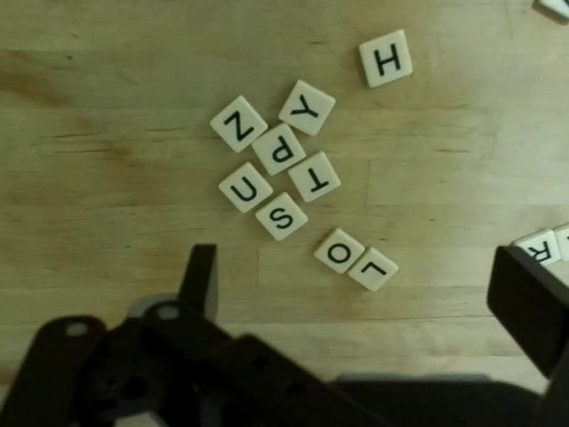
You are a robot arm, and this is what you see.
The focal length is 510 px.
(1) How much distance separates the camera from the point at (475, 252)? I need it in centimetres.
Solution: Estimated at 26.2 centimetres.
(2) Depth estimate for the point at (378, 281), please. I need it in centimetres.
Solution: 26.1 centimetres from the camera.
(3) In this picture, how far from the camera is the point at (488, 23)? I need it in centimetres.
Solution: Somewhere near 21.4 centimetres.
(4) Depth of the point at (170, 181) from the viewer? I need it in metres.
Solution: Approximately 0.234 metres.
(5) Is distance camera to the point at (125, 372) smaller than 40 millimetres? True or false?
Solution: false
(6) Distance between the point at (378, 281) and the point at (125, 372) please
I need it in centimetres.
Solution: approx 17.2 centimetres
